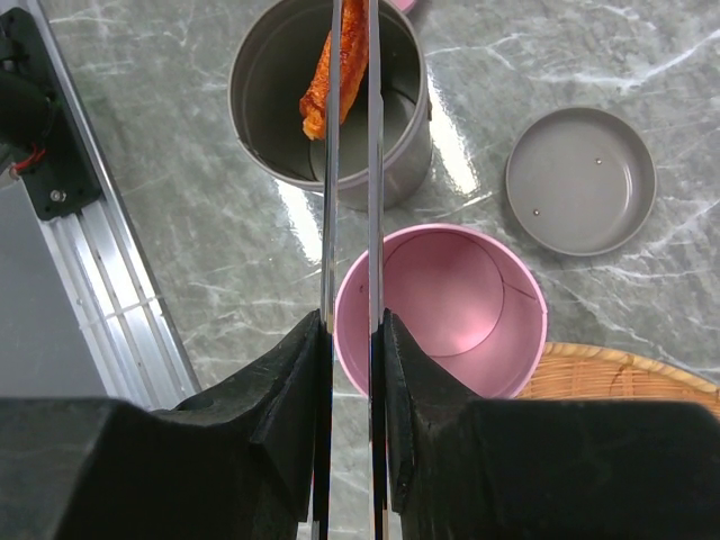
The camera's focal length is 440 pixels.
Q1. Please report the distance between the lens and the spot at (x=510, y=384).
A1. 231 mm

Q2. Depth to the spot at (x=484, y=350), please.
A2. 332 mm

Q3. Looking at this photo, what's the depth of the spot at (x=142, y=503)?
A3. 37 mm

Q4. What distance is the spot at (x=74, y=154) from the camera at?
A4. 416 mm

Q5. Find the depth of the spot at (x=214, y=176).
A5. 404 mm

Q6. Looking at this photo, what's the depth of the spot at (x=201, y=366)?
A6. 415 mm

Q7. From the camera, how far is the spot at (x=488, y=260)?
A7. 362 mm

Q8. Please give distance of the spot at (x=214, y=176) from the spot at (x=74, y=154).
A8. 140 mm

